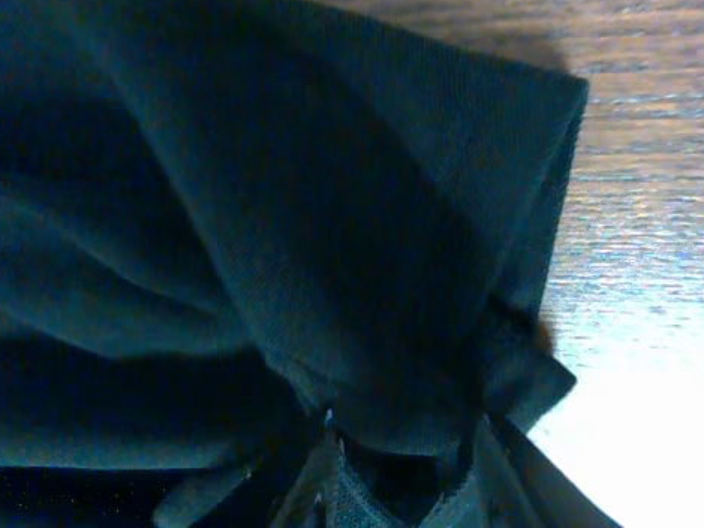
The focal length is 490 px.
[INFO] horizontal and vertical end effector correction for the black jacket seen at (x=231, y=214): 4cm to the left, 4cm up.
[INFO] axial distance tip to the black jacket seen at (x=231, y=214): 2cm.
